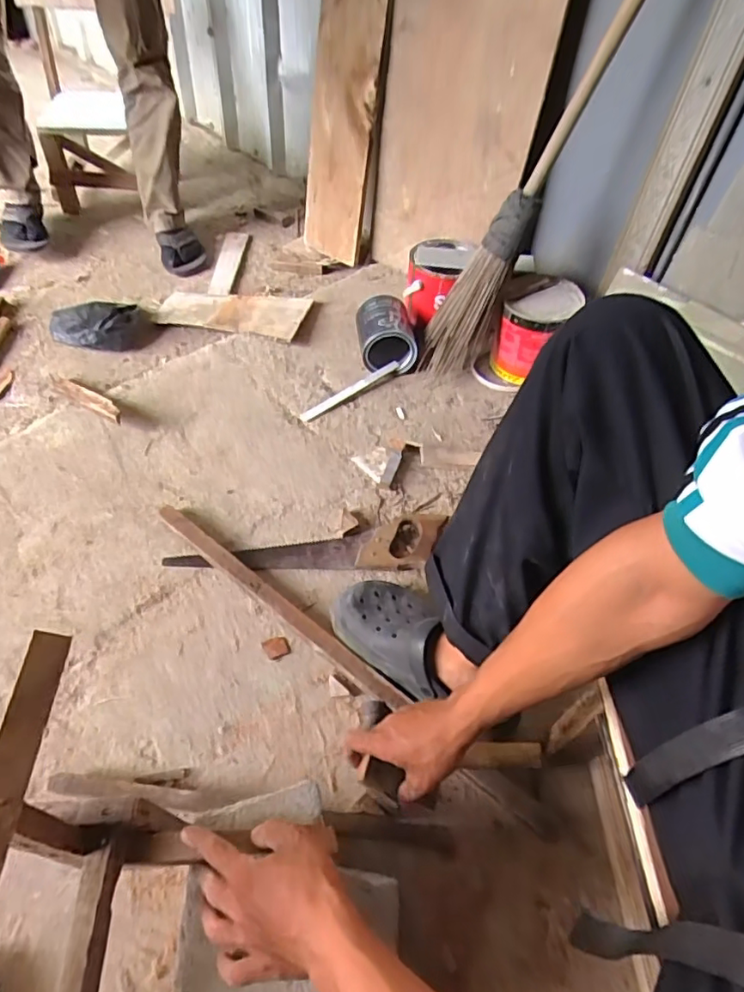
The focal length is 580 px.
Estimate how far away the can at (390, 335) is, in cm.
117.6
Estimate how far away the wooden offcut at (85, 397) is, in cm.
107.9
